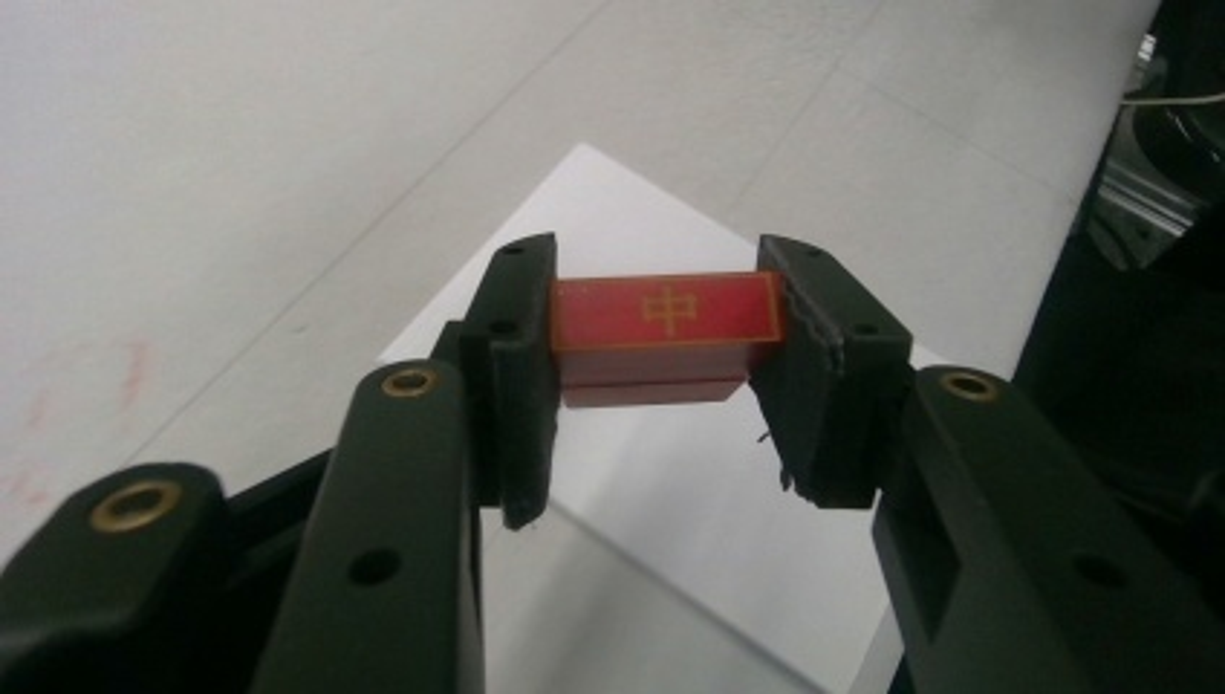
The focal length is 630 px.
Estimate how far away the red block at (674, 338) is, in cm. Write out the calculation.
Real span ≈ 2.9 cm
Opposite edges: (552, 344), (780, 334)
Span in pixels = √((780 - 552)² + (344 - 334)²) = 228 px
Distance = focal length · real span / span in pixels = 630 · 2.9 / 228 = 8.0 cm
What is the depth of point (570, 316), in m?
0.083
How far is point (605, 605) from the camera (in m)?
0.164
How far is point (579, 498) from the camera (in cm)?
17.3
